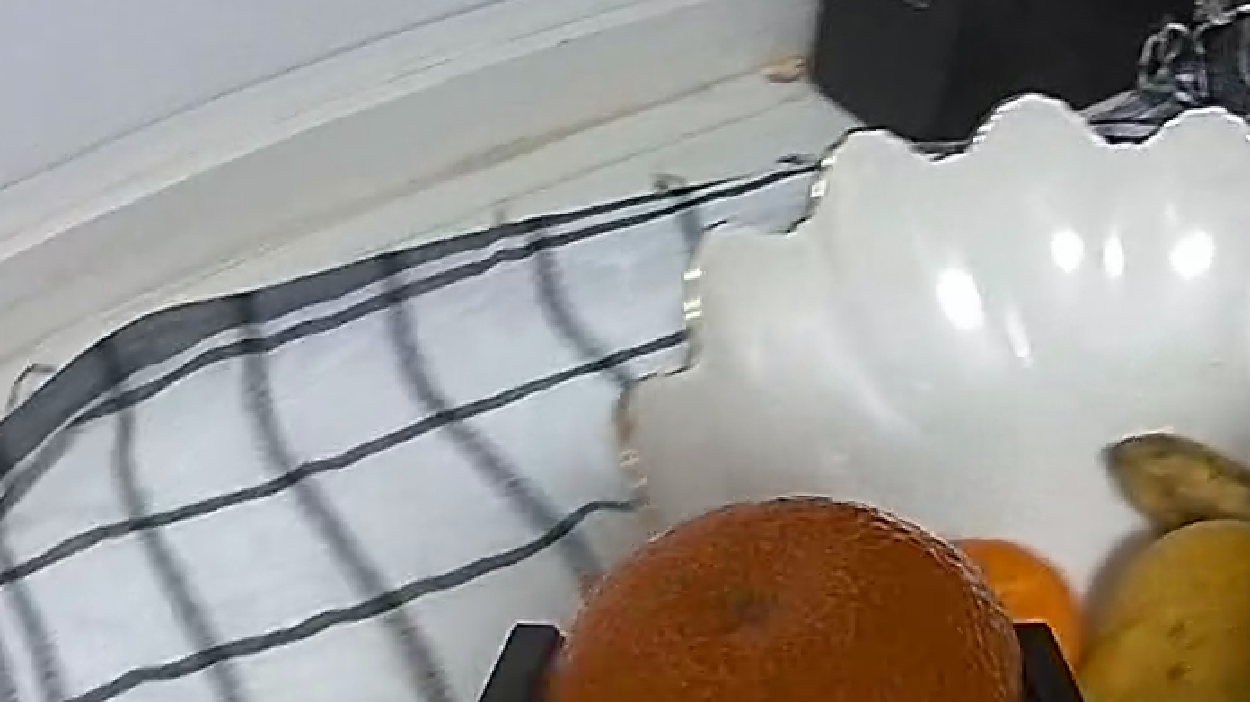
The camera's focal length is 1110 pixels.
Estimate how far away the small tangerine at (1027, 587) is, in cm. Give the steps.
Actual size ≈ 3.6 cm
Opposite edges: (971, 539), (1085, 637)
Size in pixels = √((1085 − 971)² + (637 − 539)²) = 150 px
Distance from the camera = focal length × actual size ÷ size in pixels = 1110 × 3.6 ÷ 150 = 26.6 cm
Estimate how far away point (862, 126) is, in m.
0.460
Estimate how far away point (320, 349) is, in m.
0.357
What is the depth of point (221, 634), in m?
0.282
